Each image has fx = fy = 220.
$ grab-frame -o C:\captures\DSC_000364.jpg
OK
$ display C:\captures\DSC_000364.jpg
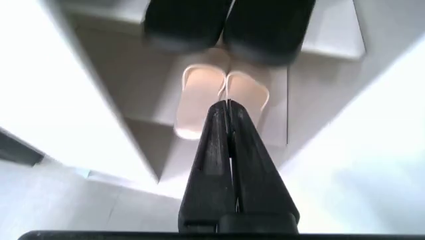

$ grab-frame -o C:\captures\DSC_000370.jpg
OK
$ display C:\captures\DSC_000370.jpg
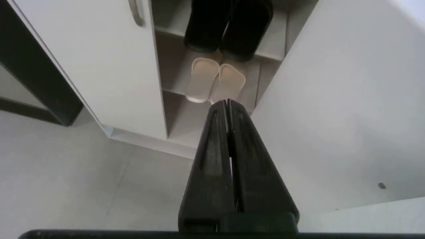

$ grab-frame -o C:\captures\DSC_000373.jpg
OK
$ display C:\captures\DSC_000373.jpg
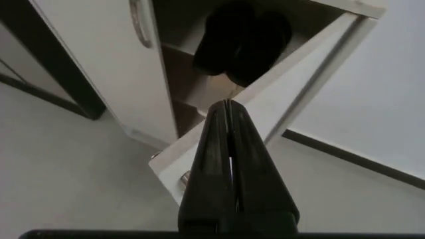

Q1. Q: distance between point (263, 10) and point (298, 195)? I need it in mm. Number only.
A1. 758

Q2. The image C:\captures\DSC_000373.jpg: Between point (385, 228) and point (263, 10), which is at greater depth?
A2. point (385, 228)

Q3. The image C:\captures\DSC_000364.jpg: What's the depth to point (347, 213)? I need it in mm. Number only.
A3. 712

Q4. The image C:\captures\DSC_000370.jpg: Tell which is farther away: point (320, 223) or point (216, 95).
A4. point (320, 223)

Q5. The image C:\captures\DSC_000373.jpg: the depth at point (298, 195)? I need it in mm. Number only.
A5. 928

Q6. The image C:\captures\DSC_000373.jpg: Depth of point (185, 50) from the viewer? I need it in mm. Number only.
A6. 492

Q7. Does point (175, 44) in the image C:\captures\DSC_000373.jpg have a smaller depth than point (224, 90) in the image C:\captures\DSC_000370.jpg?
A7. yes

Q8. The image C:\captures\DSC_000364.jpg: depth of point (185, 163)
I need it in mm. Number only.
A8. 644

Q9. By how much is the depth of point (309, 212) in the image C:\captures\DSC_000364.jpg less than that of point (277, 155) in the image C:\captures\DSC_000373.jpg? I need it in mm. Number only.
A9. 291

